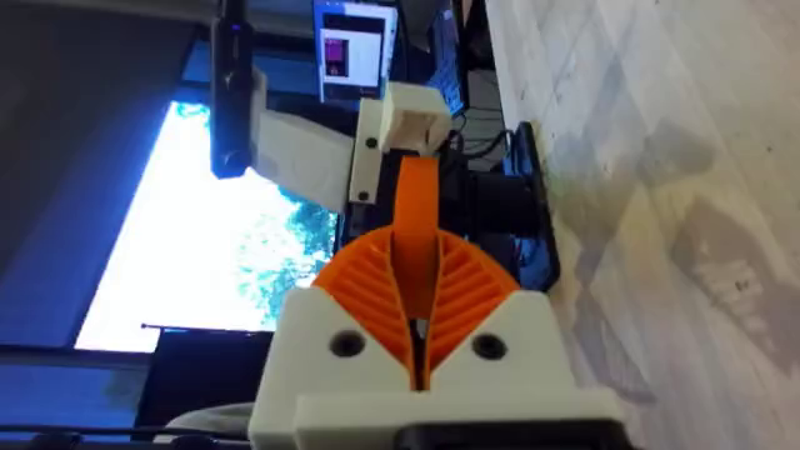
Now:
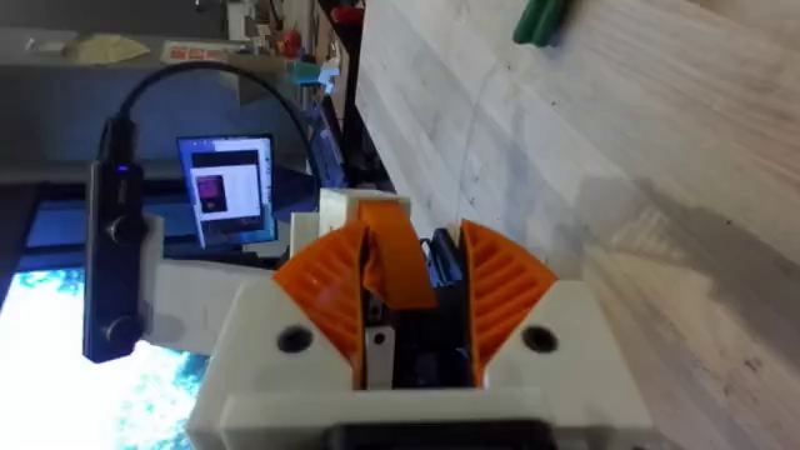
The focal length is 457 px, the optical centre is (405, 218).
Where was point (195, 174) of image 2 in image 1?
[324, 35]
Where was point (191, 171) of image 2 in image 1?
[321, 32]
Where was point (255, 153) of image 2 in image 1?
[382, 22]
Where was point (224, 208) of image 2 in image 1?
[345, 73]
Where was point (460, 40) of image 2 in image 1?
out of view
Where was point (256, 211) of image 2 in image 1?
[374, 82]
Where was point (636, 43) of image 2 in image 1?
out of view
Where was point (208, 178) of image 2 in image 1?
[335, 40]
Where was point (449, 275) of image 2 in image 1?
[521, 168]
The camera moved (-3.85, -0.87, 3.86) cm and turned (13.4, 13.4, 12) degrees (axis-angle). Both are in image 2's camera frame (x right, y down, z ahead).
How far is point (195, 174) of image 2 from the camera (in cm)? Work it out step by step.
Same point in image 1: (324, 35)
Lens distortion: small
With the camera's turn undone = (324, 35) rotated by (-13.4, -13.4, -12) degrees = (189, 173)
Disparity in x = 189 - 195 = -6 px, too small to triangulate
Depth ≈ 134.8 cm
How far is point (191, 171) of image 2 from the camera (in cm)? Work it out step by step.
Same point in image 1: (321, 32)
Lens distortion: small
With the camera's turn undone = (321, 32) rotated by (-13.4, -13.4, -12) degrees = (185, 170)
Disparity in x = 185 - 191 = -6 px, too small to triangulate
Depth ≈ 133.9 cm
